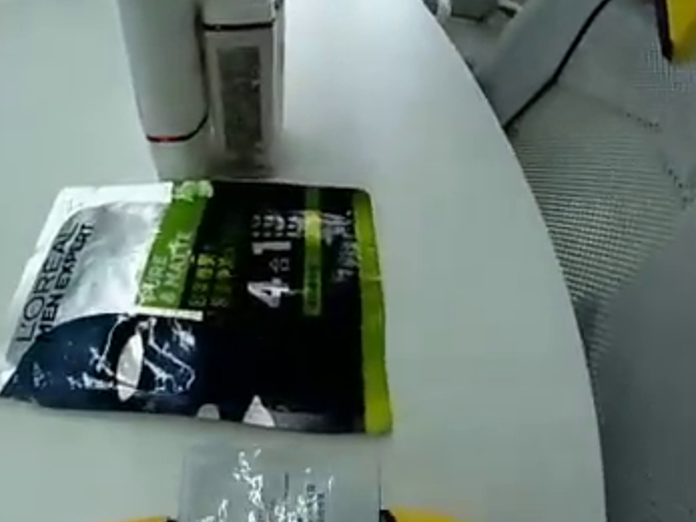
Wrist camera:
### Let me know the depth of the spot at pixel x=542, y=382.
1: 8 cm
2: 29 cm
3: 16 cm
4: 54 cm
3

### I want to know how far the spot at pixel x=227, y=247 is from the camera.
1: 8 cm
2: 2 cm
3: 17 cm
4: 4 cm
3

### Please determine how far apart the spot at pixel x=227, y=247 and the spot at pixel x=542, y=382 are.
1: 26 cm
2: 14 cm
2

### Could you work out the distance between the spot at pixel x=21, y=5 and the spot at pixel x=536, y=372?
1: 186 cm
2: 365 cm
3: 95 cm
3

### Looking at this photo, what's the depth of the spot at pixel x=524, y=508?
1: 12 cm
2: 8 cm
1

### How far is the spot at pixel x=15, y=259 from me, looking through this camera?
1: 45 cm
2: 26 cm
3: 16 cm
3

